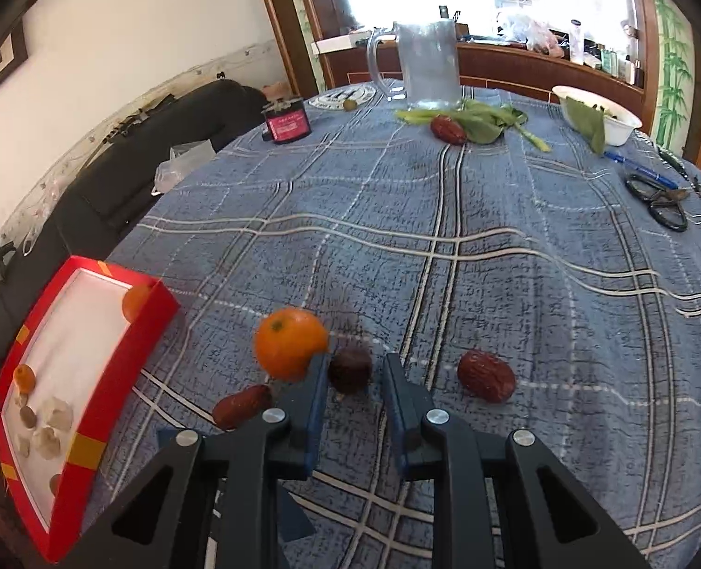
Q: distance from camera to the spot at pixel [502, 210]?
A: 161 mm
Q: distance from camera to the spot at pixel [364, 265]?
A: 176 mm
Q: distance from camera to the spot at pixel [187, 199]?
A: 306 mm
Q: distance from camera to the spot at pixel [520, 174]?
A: 210 mm
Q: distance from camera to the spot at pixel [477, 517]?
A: 39 mm
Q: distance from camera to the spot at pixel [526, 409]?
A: 102 mm
